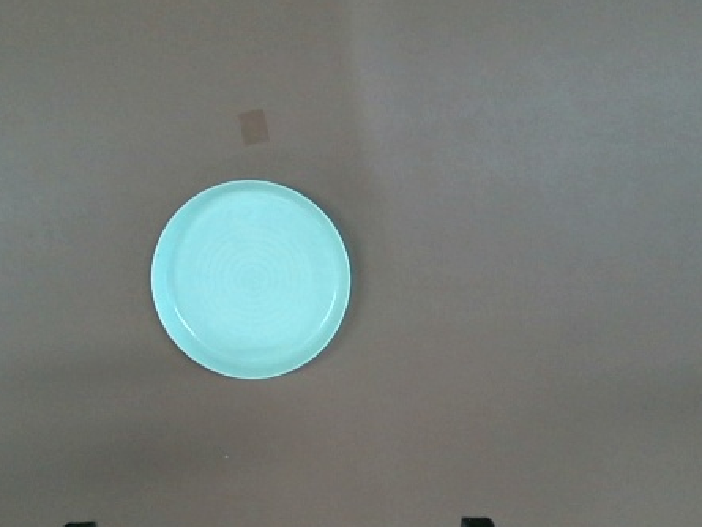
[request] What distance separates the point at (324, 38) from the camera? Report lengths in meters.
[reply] approx. 0.567 metres
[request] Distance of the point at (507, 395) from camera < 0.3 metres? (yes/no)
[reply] no
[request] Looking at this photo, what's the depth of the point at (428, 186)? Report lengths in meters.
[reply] approx. 0.580 metres
